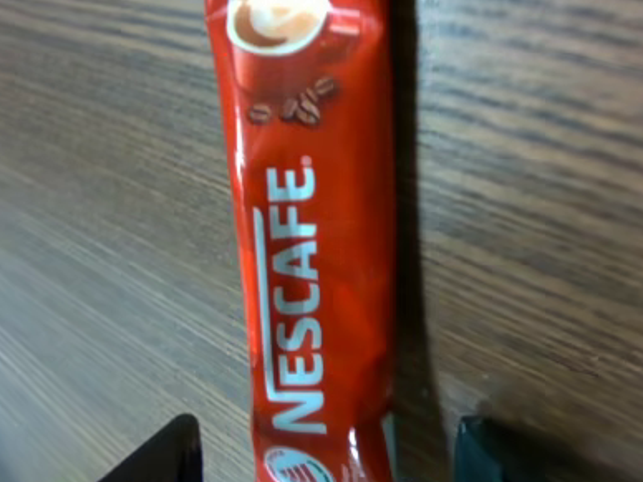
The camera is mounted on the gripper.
pixel (264,279) depth (mm): 91
range to pixel (454,294) (mm): 89
more remote of pixel (443,116) and pixel (47,308): pixel (47,308)
direct distance pixel (454,294)–pixel (443,116) (mm): 29
